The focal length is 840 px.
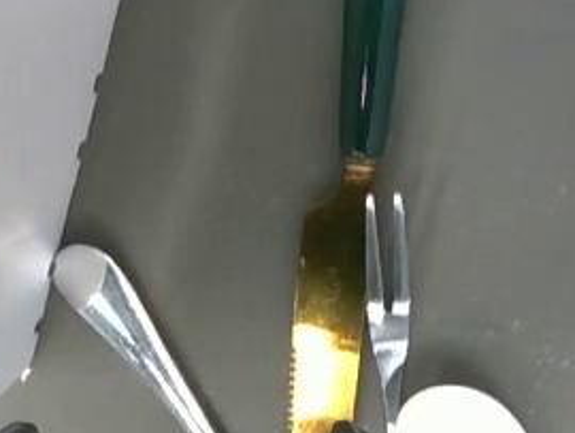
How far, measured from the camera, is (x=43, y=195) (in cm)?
17.2

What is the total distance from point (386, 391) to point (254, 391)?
0.03m

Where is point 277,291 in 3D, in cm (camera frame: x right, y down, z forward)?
(-0.2, 1.8, 19.8)

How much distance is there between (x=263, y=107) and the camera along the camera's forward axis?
7.54 inches

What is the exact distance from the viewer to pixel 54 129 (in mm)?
167

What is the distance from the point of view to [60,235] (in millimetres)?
198

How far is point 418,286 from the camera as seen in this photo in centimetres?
19.4

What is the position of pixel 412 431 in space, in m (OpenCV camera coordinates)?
(0.029, 0.050, 0.193)

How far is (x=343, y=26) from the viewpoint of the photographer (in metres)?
0.19

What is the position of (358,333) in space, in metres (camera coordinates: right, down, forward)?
(0.017, 0.028, 0.196)

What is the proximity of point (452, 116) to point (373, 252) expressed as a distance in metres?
0.03

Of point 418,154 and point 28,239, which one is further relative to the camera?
point 418,154

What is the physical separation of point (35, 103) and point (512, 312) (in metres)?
0.11

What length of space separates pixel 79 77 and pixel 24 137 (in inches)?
1.27

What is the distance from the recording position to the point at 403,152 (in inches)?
7.48

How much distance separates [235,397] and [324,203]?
0.174ft

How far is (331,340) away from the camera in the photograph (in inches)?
7.77

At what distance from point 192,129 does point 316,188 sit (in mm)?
31

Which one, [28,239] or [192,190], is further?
[192,190]

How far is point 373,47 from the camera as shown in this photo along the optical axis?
18.3cm

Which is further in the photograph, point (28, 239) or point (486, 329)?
point (486, 329)
